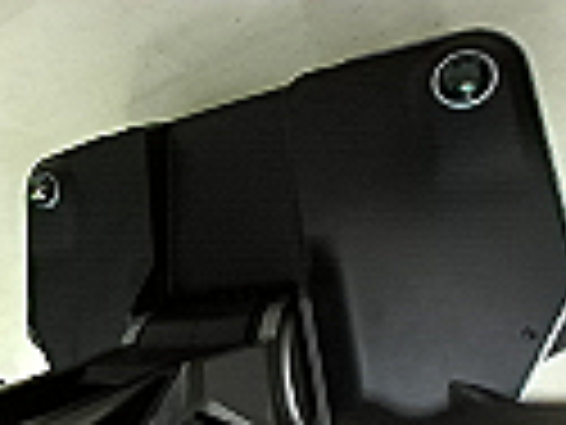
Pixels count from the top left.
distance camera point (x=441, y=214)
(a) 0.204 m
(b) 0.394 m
(b) 0.394 m
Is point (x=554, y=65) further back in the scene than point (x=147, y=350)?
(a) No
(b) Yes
(b) Yes
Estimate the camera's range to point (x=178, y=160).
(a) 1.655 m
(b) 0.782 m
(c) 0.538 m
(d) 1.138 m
(c) 0.538 m
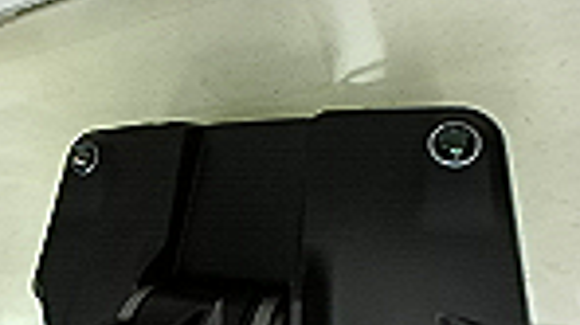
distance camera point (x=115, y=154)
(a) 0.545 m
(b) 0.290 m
(a) 0.545 m
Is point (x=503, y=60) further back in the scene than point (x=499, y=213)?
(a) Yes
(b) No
(a) Yes
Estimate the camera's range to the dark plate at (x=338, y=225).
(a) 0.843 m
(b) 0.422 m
(b) 0.422 m
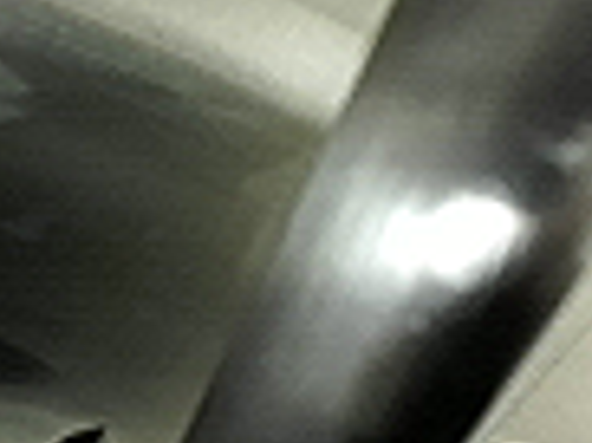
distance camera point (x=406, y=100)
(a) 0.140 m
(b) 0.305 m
(a) 0.140 m
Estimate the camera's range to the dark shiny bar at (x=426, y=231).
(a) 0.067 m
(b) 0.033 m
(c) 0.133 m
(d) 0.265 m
(c) 0.133 m
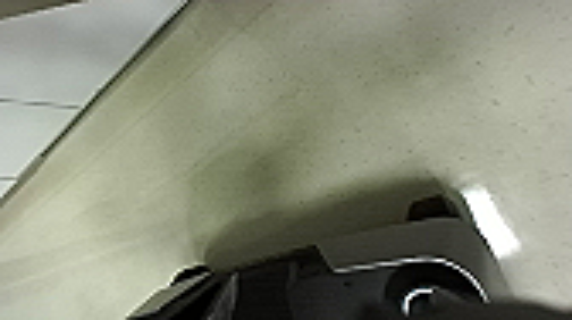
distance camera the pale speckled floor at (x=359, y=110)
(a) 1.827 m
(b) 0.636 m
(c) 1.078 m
(b) 0.636 m
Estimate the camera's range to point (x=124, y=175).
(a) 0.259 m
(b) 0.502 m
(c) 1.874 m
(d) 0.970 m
(d) 0.970 m
